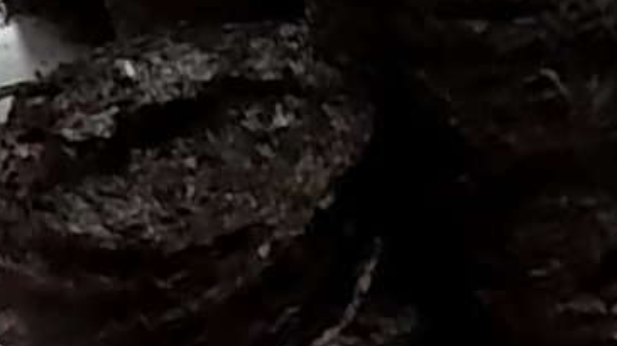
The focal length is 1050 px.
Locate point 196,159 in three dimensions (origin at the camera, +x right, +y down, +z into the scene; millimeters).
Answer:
(-53, -6, 498)

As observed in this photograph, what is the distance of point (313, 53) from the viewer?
0.566 metres

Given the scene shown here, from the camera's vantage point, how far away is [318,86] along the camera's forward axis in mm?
547

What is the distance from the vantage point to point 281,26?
58.6cm

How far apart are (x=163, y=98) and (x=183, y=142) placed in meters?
0.028

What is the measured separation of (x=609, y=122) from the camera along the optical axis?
52.8 cm

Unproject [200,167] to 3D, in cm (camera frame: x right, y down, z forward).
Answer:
(-5.1, -0.2, 49.2)

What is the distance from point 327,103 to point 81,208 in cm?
13.5

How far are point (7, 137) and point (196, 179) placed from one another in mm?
115

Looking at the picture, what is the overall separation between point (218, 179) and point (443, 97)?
0.117 metres

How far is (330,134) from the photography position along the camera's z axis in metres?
0.502

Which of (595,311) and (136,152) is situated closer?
(136,152)

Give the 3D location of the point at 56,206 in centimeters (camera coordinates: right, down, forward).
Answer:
(-11.6, 1.5, 48.0)

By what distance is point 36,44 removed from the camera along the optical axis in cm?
92.2

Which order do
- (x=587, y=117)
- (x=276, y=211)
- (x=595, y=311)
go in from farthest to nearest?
1. (x=595, y=311)
2. (x=587, y=117)
3. (x=276, y=211)

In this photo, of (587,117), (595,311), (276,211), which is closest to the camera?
(276,211)

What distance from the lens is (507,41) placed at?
0.483 metres

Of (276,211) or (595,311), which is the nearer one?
(276,211)

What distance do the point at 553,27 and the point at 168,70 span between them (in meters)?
0.183

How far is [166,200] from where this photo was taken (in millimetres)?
476

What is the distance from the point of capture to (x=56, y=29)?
91.8 cm

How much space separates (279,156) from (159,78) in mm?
79
